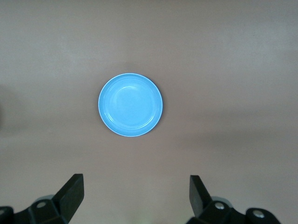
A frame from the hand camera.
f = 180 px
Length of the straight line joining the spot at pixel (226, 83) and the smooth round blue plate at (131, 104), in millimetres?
308 millimetres

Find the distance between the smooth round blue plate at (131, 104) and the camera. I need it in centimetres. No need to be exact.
58 centimetres

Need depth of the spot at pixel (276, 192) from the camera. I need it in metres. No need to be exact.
0.63 metres

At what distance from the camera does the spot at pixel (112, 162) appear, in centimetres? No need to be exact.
62 centimetres

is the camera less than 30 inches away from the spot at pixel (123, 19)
yes

